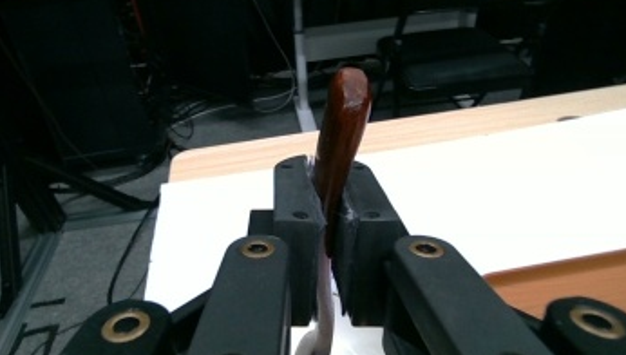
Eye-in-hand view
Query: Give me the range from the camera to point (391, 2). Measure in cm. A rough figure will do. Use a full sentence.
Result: Relative to the camera, point (391, 2) sits at a depth of 205 cm.
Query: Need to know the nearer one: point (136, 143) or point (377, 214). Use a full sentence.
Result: In this photo, of point (136, 143) and point (377, 214), the one closer to the camera is point (377, 214).
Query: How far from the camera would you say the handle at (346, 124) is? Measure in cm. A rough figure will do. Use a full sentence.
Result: Measured from the camera, the handle at (346, 124) is 8 cm away.
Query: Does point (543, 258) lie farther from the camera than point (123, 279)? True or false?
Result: false
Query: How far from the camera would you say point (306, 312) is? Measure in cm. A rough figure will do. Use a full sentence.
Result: Point (306, 312) is at a depth of 8 cm.
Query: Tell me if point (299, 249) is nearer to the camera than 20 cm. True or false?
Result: true
